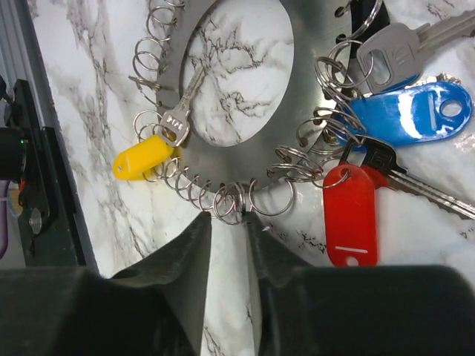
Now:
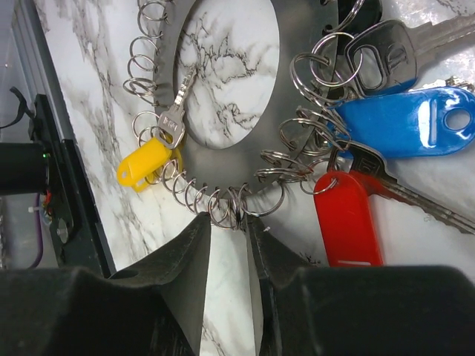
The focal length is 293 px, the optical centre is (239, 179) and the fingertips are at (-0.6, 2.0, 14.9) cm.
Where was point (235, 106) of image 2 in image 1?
[239, 94]
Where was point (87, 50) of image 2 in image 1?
[82, 37]
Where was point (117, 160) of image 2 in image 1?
[107, 147]
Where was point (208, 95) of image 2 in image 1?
[212, 84]
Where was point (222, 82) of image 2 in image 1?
[227, 72]
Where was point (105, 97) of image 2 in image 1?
[99, 84]
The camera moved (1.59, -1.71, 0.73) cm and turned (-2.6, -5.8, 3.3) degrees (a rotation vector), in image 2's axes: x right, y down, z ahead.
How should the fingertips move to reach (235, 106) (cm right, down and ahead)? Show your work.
Same point in image 1: (239, 94)
Lens distortion: small
Corrected for the turn = (239, 94) rotated by (2.6, 5.8, -3.3) degrees = (264, 78)
Shift in x = 264 − 235 = 29 px
Pixels from centre = 264 − 239 = 25 px
Depth = (focal length × move right − pixels from centre × move ahead) ÷ shift = (293 × 1.59 − 25 × 0.73) ÷ 29 = (465.87 − 18.25) ÷ 29 = 447.62 ÷ 29 = 15.4 cm
Right of the camera = (x − centre x) × depth ÷ focal length = (235 − 239) × 15.4 ÷ 293 = -0.2 cm
Down from the camera = (y − centre y) × depth ÷ focal length = (106 − 179) × 15.4 ÷ 293 = -3.8 cm
Offset = (right, down, depth) − fingertips = (-0.2, -3.8, 15.4) − (-0.6, 2.0, 14.9) = (0.4, -5.8, 0.5) cm
Is that point where the fingertips would close? no
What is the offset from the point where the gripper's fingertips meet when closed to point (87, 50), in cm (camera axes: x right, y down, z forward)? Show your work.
Same point in image 1: (82, 37)
Lens distortion: small
Corrected for the turn = (82, 37) rotated by (2.6, 5.8, -3.3) degrees = (107, 36)
Shift in x = 107 − 87 = 20 px
Pixels from centre = 107 − 239 = -132 px
Depth = (focal length × move right − pixels from centre × move ahead) ÷ shift = (293 × 1.59 − (-132) × 0.73) ÷ 20 = (465.87 − (-96.36)) ÷ 20 = 562.23 ÷ 20 = 28.1 cm
Right of the camera ≈ -14.8 cm
Down from the camera ≈ -12.6 cm
Offset = (right, down, depth) − fingertips = (-14.8, -12.6, 28.1) − (-0.6, 2.0, 14.9) = (-14.2, -14.6, 13.2) cm
Is that point where the fingertips would close? no
